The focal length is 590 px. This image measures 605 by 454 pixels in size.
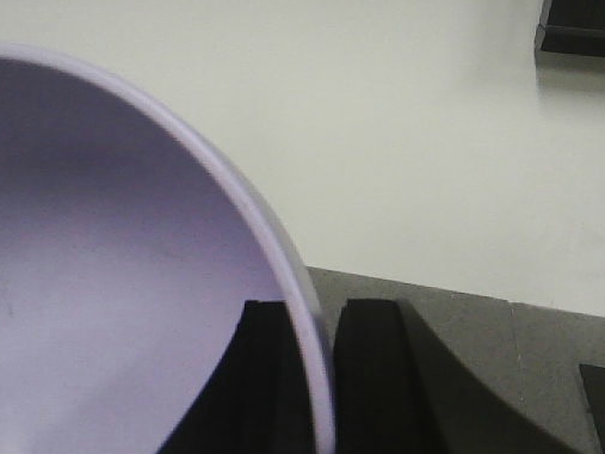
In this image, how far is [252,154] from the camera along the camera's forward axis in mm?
716

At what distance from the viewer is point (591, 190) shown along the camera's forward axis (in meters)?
0.63

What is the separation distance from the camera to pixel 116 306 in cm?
16.9

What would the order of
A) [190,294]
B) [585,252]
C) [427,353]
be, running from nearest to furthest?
[427,353] < [190,294] < [585,252]

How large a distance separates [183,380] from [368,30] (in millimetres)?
532

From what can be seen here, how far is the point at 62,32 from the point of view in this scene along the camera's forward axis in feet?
2.34

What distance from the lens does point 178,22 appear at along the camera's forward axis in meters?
0.67

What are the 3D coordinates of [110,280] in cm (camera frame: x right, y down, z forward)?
(-5.3, 1.5, 16.8)

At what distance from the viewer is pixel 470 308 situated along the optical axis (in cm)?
68.9

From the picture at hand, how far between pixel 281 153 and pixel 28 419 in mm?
554

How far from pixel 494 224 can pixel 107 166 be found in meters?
0.59

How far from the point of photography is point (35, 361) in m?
0.17

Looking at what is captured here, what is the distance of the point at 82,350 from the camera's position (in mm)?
172

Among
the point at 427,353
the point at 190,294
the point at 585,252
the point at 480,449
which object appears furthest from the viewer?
the point at 585,252

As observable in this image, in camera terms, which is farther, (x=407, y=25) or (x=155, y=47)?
(x=155, y=47)

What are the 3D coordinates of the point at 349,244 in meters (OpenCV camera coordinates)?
(0.058, 0.022, 0.735)

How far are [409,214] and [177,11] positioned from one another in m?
0.36

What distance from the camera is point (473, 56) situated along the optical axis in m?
0.60

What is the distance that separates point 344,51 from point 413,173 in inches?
6.28

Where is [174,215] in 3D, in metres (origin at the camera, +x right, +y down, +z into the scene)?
(-0.033, -0.003, 0.152)

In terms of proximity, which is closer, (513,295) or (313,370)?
(313,370)

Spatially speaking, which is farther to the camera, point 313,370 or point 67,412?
point 67,412

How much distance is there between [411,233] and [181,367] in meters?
0.57
